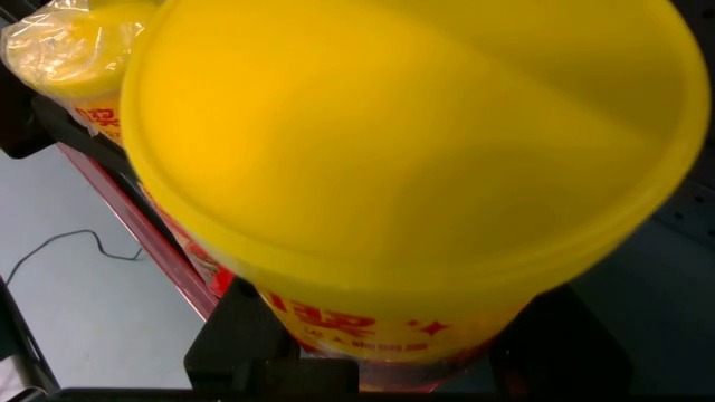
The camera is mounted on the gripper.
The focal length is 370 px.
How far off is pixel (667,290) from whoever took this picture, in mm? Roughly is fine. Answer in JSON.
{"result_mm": 252}

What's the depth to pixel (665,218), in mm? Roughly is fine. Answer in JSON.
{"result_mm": 283}

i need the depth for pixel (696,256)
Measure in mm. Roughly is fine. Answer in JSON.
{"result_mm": 267}

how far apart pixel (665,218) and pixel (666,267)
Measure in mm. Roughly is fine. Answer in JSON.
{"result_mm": 43}

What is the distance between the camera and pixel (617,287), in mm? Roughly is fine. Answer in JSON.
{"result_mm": 255}

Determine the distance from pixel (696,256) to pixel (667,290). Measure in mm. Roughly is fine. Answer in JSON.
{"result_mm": 43}

